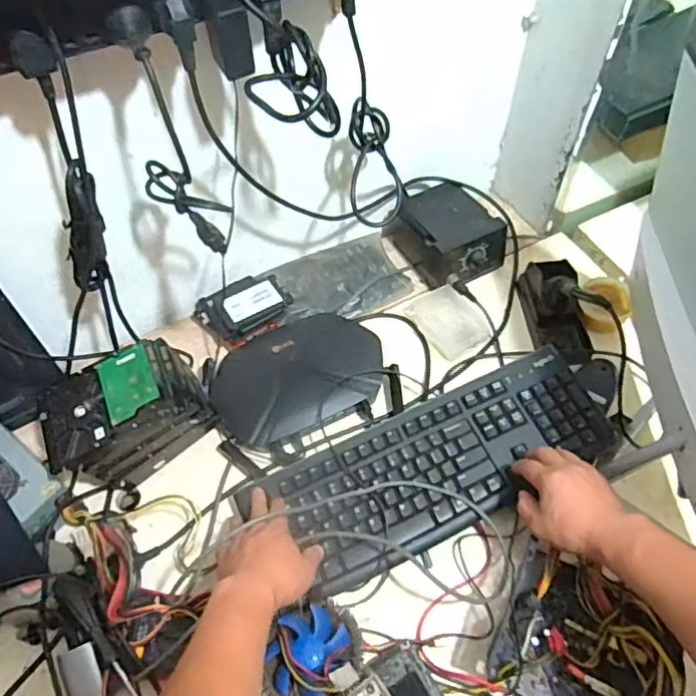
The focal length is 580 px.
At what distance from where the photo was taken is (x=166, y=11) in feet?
1.580

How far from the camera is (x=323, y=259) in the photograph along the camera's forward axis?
34.44 inches

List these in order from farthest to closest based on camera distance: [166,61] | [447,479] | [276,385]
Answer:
[276,385]
[447,479]
[166,61]

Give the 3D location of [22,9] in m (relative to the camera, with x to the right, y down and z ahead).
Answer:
(-0.251, -0.261, 0.449)

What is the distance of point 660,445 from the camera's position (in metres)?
0.645

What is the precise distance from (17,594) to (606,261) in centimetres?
90.1

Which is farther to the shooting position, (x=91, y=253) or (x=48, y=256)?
(x=48, y=256)

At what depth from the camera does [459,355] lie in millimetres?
803

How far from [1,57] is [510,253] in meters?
0.690

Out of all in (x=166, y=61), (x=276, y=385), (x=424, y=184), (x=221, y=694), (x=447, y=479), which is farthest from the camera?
(x=424, y=184)

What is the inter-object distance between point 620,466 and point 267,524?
0.413m

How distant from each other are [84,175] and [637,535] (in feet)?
1.932

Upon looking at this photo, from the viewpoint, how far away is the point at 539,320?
2.723 feet

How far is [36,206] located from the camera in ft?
2.060

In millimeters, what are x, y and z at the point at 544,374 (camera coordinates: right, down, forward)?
(246, 33, 732)

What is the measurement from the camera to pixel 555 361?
741 mm

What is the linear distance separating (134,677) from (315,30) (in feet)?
2.285

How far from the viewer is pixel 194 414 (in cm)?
68.1

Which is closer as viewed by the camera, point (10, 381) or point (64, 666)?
point (64, 666)

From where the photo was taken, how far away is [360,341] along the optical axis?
0.788 meters

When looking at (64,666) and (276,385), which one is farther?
(276,385)

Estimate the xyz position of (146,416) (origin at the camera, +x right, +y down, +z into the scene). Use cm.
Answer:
(-21.1, 7.2, 61.3)

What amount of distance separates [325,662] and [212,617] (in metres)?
0.170
